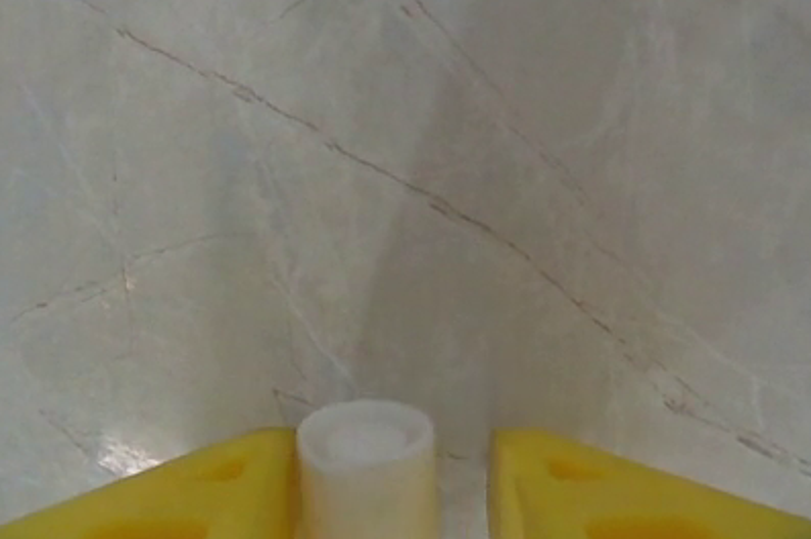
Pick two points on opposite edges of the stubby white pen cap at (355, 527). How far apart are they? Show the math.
Actual span ~ 1.4 cm
Endpoints: (301, 529), (438, 525)
Span in the image = sqrt((438 - 301)**2 + (529 - 525)**2) = 137 px
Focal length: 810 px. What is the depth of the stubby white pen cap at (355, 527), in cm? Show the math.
Distance = focal length * actual span / span in the image = 810 * 1.4 / 137 = 8.3 cm
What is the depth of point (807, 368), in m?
0.09
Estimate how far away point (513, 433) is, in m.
0.09
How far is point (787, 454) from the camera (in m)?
0.09
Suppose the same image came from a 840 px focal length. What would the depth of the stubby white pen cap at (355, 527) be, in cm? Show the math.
Distance = focal length * actual span / span in the image = 840 * 1.4 / 137 = 8.6 cm
